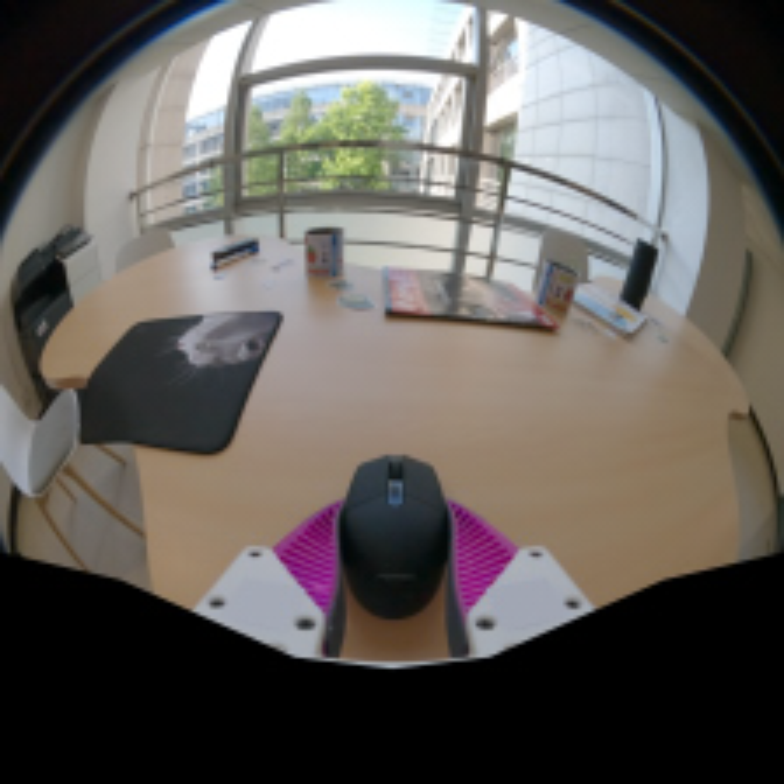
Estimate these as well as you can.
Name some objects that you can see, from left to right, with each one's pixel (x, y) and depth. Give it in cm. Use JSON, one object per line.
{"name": "black mouse pad", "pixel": [169, 383], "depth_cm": 27.6}
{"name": "small cardboard box", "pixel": [323, 250], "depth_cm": 48.2}
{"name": "magazine", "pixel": [407, 292], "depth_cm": 47.3}
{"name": "small cardboard box", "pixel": [558, 285], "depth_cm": 47.1}
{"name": "white chair", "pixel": [561, 246], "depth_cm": 123.7}
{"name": "magazine", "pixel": [593, 299], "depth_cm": 58.0}

